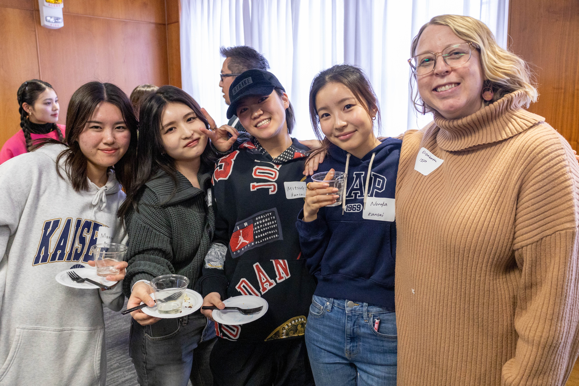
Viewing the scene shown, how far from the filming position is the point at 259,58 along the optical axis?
3.41 metres

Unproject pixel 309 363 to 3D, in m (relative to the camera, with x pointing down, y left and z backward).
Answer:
(0.79, -0.09, -1.72)

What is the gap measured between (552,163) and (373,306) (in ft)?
2.51

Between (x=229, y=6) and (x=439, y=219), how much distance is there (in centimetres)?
535

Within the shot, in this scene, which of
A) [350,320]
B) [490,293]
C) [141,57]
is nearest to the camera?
[490,293]

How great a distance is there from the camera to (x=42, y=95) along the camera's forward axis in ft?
13.3

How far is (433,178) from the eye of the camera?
1.29 metres

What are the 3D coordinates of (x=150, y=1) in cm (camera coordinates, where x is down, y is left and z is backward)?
(-326, 237, -636)

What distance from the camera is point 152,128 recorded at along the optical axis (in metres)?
1.81

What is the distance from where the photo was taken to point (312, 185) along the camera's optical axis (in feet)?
4.59

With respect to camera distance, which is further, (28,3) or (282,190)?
(28,3)

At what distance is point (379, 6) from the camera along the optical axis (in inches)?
154

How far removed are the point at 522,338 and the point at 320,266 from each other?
757 millimetres

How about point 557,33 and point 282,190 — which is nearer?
point 282,190

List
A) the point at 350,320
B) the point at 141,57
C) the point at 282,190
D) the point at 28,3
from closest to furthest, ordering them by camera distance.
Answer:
1. the point at 350,320
2. the point at 282,190
3. the point at 28,3
4. the point at 141,57

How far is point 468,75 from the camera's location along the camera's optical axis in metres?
1.17

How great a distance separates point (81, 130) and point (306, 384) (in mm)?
1552

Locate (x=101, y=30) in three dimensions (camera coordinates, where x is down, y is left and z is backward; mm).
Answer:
(-2563, 2975, -5898)

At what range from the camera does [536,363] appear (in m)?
1.02

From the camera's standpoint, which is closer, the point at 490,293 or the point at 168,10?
the point at 490,293

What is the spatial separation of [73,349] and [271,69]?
4.15 meters

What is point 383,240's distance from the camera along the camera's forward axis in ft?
4.79

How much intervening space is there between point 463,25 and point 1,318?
6.99ft
